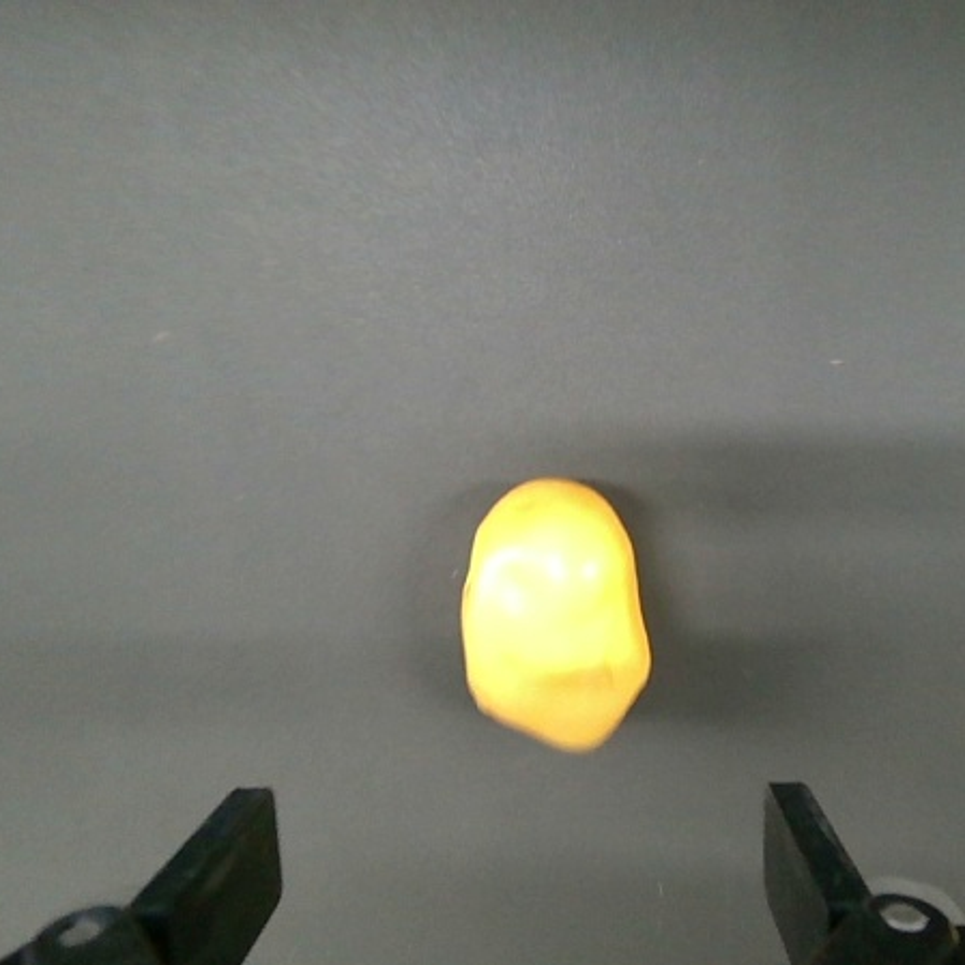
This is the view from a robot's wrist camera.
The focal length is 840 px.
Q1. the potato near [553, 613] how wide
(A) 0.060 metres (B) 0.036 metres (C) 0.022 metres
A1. A

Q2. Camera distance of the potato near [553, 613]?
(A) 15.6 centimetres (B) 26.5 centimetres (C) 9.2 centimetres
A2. B

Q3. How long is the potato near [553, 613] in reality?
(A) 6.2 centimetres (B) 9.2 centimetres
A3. B

